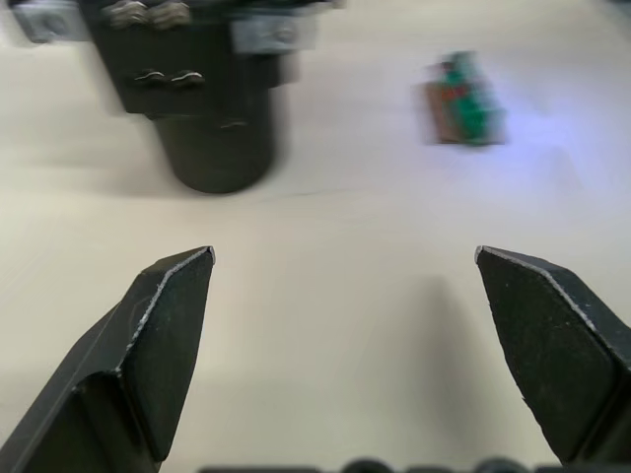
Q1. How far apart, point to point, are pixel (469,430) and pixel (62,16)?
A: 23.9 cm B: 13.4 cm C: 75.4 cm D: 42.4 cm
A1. B

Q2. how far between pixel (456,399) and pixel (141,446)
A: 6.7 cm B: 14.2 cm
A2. A

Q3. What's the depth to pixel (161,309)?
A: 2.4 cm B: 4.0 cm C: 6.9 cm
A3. C

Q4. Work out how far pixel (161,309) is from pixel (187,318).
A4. 1.1 cm

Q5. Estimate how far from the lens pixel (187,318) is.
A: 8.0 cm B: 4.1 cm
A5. A

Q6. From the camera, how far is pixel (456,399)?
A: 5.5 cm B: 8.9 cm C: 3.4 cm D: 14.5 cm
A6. B

